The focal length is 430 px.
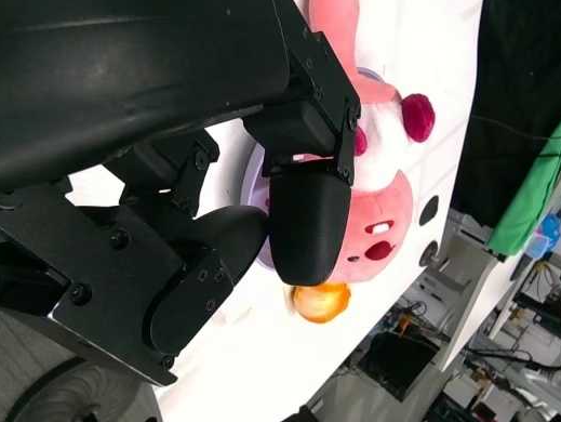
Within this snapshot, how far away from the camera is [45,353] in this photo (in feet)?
3.770

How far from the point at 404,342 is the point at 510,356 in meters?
0.660

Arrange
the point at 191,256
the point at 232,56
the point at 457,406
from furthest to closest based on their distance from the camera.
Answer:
the point at 457,406
the point at 191,256
the point at 232,56

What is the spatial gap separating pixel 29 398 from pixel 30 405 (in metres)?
0.019

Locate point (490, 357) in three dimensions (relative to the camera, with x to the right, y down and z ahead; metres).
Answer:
(1.196, 0.837, 2.396)

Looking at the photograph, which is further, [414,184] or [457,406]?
[457,406]

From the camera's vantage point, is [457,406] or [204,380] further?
[457,406]

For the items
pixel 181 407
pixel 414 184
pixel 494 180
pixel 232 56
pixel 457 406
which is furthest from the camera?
pixel 457 406

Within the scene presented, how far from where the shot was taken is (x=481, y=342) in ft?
8.277

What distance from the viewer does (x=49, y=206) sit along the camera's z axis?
0.240 feet

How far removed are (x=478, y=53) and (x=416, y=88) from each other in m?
0.439

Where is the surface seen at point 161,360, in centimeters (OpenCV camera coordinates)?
(-2.7, 3.3, 9.7)

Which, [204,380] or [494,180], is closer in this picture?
[204,380]

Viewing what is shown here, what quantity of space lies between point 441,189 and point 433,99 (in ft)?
0.743

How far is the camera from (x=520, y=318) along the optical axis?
4408 millimetres

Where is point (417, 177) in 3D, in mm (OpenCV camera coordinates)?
(199, -48, 614)

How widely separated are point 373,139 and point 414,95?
0.145 feet

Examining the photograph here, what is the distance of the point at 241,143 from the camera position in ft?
1.066

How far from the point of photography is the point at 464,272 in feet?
10.990

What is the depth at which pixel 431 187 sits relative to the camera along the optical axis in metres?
0.673

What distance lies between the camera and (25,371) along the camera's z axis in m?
1.124

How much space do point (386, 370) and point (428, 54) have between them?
2.619 metres

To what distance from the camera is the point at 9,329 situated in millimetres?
1039
